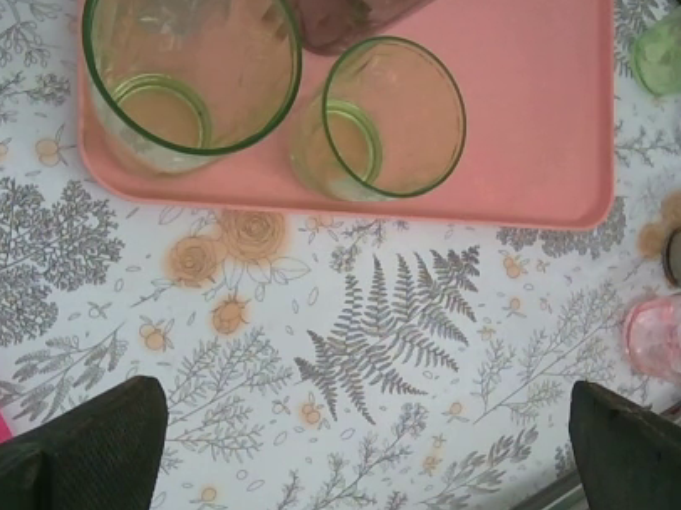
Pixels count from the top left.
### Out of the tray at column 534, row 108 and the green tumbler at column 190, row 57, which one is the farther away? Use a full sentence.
Of the tray at column 534, row 108 and the green tumbler at column 190, row 57, the one with the larger depth is the tray.

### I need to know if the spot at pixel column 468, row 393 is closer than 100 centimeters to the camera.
Yep

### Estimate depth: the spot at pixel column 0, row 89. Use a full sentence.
Along the camera's viewing axis, the spot at pixel column 0, row 89 is 36.2 centimeters out.

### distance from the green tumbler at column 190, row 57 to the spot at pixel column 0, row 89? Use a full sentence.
The distance of the green tumbler at column 190, row 57 from the spot at pixel column 0, row 89 is about 10.3 centimeters.

